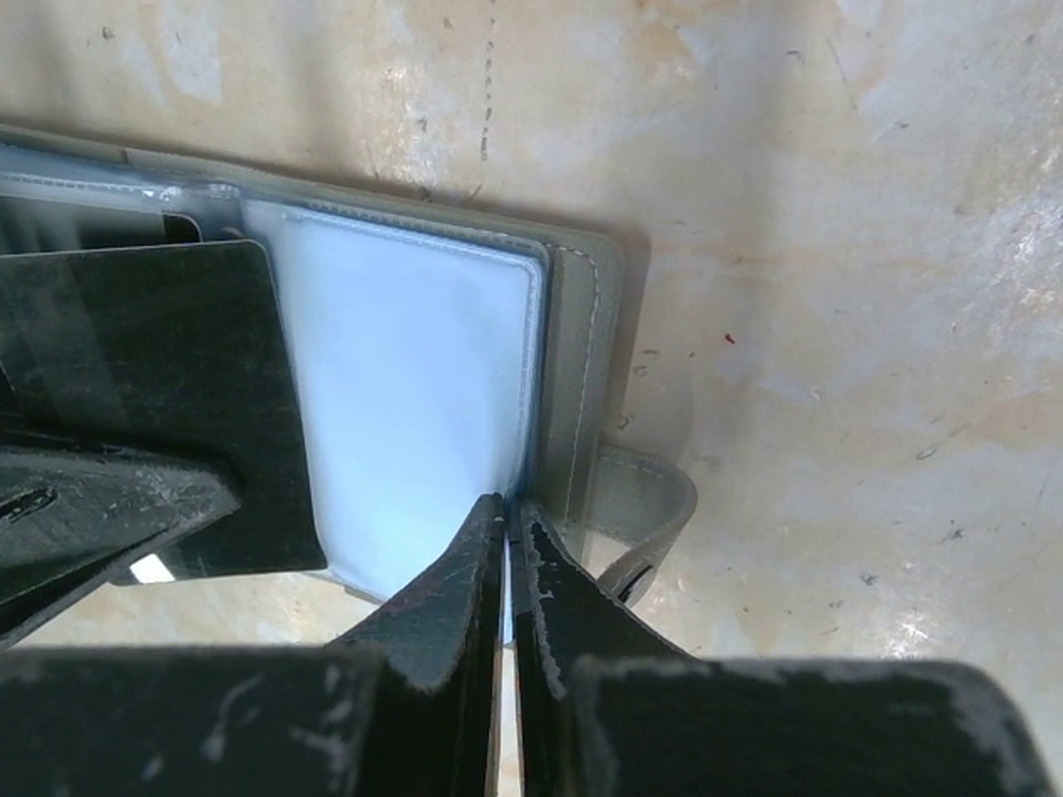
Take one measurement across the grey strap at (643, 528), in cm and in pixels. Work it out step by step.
Physical span ≈ 1.8 cm
Opposite edges: (586, 517), (676, 535)
Span in pixels = √((676 − 586)² + (535 − 517)²) = 92 px
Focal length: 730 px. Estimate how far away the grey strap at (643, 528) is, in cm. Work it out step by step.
Distance from the camera = focal length × physical span / span in pixels = 730 × 1.8 / 92 = 14.3 cm
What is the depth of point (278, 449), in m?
0.159
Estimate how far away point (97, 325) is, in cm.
14.0
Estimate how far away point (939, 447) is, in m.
0.120
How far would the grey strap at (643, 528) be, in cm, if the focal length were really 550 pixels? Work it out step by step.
Distance from the camera = focal length × physical span / span in pixels = 550 × 1.8 / 92 = 10.8 cm
